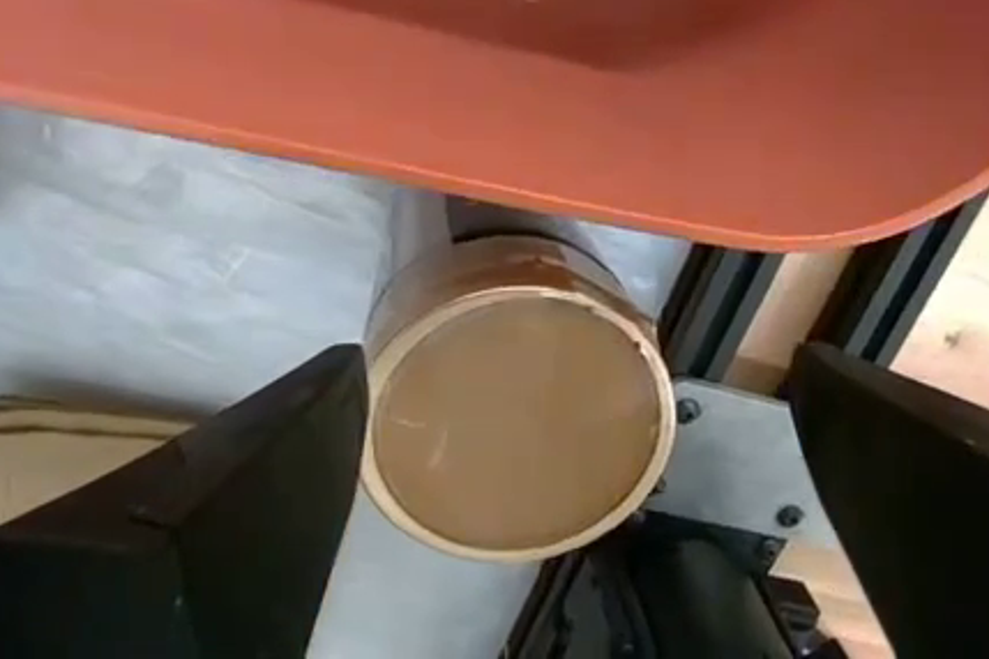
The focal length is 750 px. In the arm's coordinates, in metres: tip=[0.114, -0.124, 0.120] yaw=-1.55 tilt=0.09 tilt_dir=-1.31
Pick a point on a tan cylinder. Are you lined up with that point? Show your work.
Tan cylinder: pixel (515, 415)
Where the gripper would land: (563, 310)
Gap right in the image ≈ -0.008 m
Gap up in the image ≈ -0.021 m
Image right, in the arm's axes = (cos(yaw), sin(yaw)) = (cos(-1.55), sin(-1.55)) = (0.021, -1.000)
Image up, in the arm's axes = (-sin(yaw), cos(yaw)) = (1.000, 0.021)
Move = gap right × image right + gap up × image up = -0.008 × (0.021, -1.000) + (-0.021) × (1.000, 0.021) = (-0.021, 0.008) m
Goal = tip + move = (0.114, -0.124) + (-0.021, 0.008) = (0.093, -0.116) m
Distance to move = √((-0.021)² + 0.008²) = 0.022 m
Lined up (within 0.02 m)? 0.022 ≥ 0.02, so no
